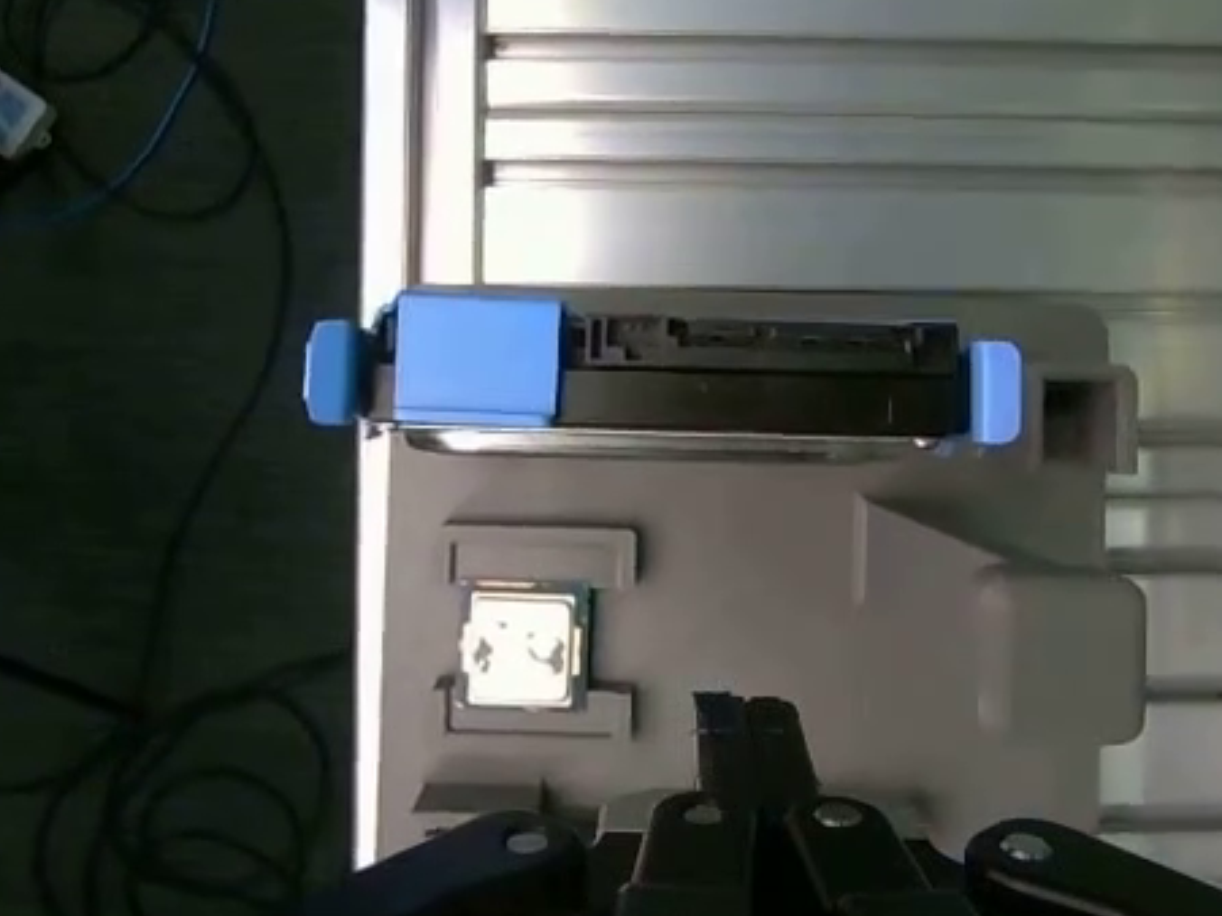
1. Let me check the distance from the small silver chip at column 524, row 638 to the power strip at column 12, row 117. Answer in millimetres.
1060 millimetres
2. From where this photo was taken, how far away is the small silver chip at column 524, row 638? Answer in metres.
0.306 metres
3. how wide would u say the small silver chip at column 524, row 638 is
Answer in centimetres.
3.4 centimetres
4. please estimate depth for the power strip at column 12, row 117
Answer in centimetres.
110.0 centimetres
